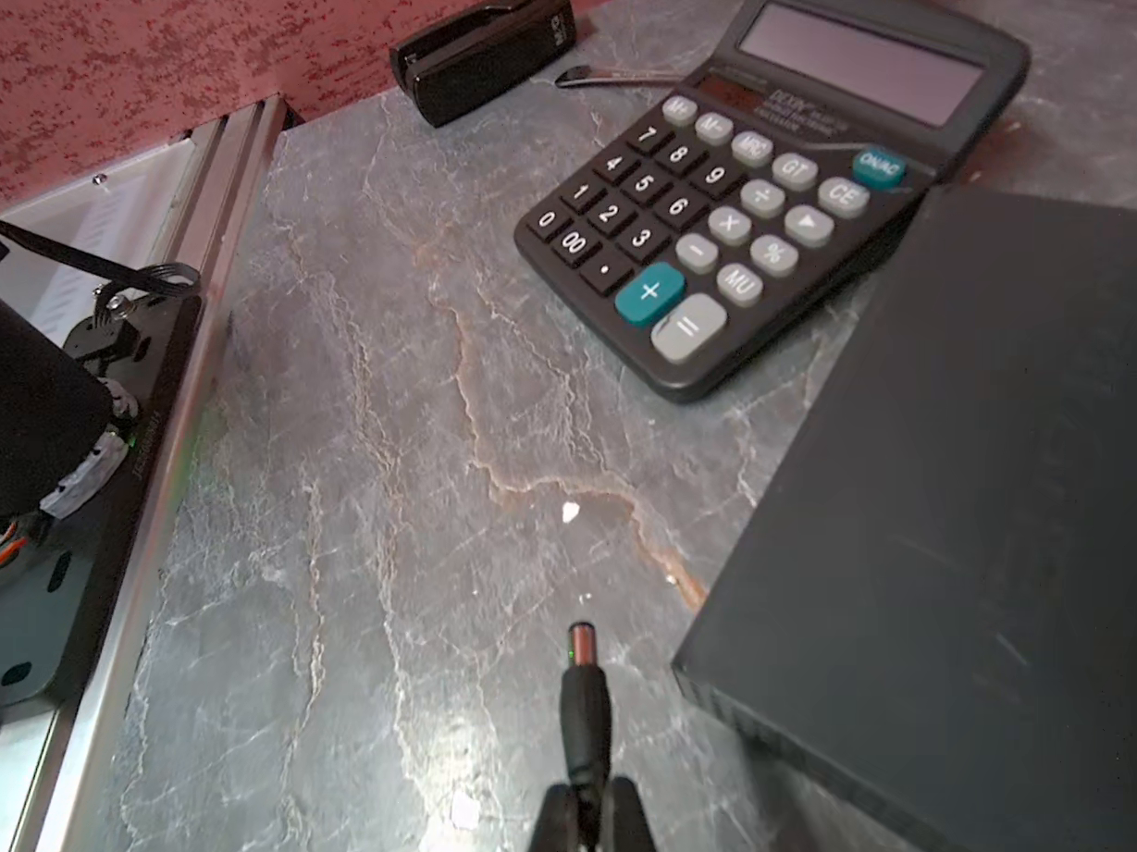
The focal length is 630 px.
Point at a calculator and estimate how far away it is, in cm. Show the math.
Pixel: (760, 186)
Edge pixels: (602, 338), (935, 7)
Apparent size = √((935 − 602)² + (338 − 7)²) = 470 px
Actual size ≈ 15.0 cm
Distance from the camera = focal length × actual size / apparent size = 630 × 15.0 / 470 = 20.1 cm
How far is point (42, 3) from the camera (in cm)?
39.5
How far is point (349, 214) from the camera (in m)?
0.331
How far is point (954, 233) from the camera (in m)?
0.177
